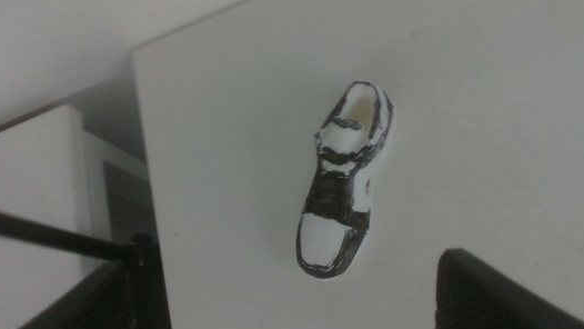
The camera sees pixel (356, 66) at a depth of 19.0 inches.
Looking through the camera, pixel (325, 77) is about 19.3 inches away.
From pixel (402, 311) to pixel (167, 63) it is 14.2 inches.
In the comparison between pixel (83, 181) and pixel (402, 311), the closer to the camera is pixel (402, 311).
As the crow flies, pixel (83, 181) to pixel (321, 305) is 11.8 inches.
